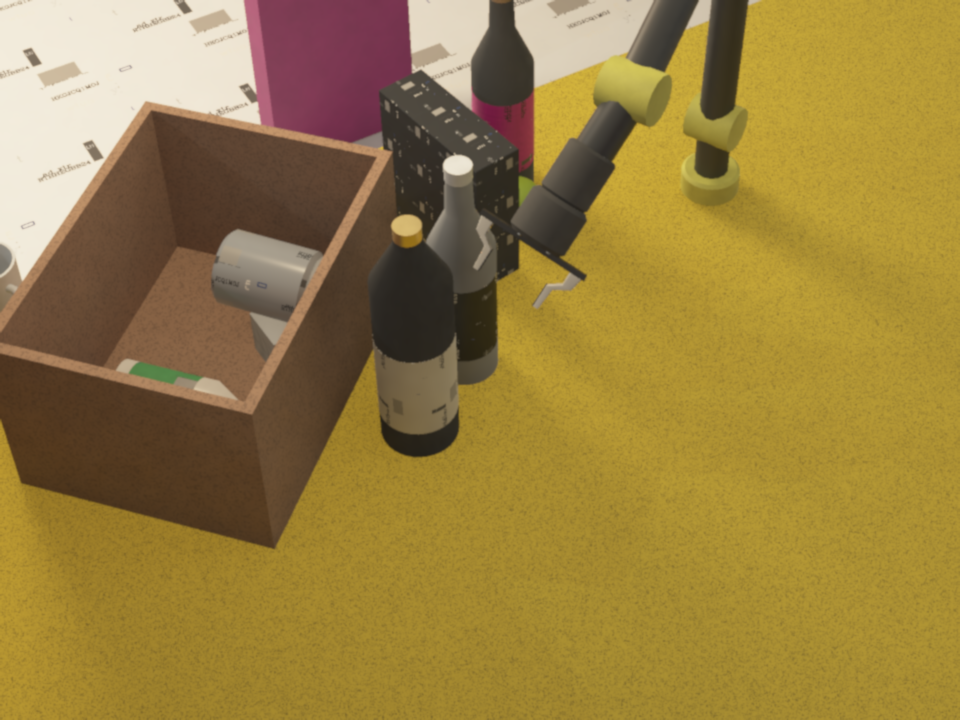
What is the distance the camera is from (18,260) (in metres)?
3.636

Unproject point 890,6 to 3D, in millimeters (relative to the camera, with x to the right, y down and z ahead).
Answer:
(566, -488, 2593)

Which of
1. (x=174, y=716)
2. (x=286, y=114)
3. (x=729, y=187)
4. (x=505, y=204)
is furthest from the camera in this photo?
(x=286, y=114)

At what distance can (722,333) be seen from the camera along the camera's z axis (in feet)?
7.175

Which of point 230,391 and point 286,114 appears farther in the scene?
point 286,114

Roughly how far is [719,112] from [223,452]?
75.1 cm

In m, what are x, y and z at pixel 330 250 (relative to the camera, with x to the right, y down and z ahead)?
(-0.157, -0.115, 1.978)

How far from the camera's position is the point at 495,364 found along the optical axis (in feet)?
7.051

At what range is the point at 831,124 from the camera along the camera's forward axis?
2430 millimetres

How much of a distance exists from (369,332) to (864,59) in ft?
2.711

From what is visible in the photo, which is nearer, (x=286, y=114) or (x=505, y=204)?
(x=505, y=204)

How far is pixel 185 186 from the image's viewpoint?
7.259ft

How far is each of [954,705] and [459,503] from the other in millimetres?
552

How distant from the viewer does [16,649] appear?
1.912m

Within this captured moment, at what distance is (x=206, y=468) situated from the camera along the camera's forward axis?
1.921 m

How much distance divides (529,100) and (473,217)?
31.7 centimetres

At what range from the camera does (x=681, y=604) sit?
1933mm

